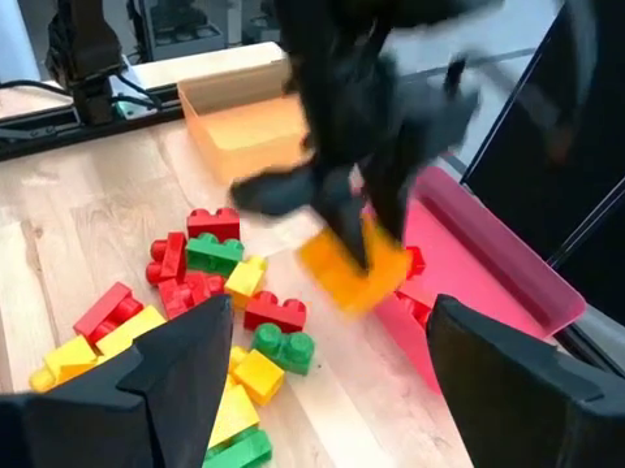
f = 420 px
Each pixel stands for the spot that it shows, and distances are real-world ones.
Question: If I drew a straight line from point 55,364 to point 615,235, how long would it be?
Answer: 1590 millimetres

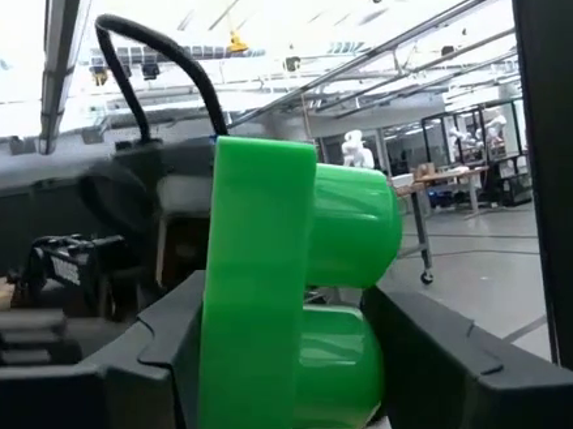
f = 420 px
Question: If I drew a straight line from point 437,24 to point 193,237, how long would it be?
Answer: 5435 millimetres

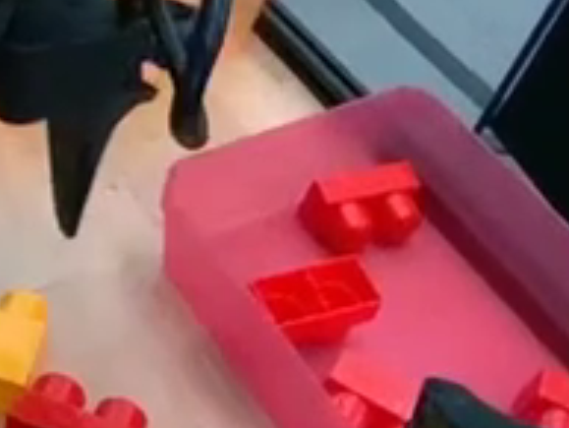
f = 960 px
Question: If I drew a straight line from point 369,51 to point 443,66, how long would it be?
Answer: 159 millimetres

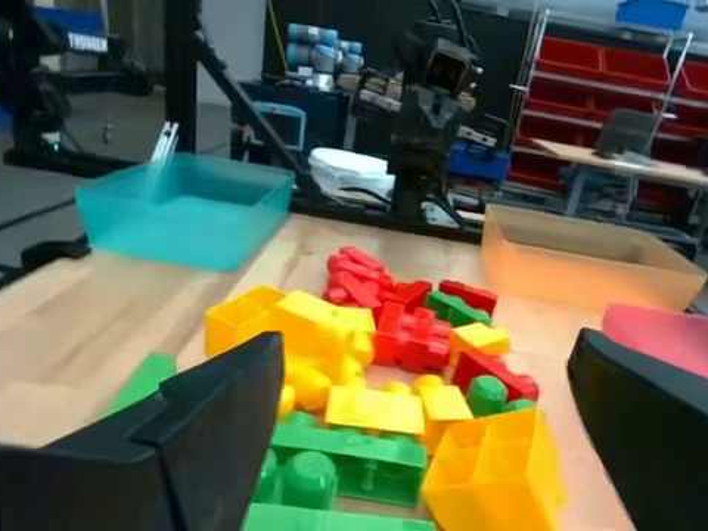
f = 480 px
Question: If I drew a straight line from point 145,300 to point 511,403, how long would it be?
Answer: 339 millimetres

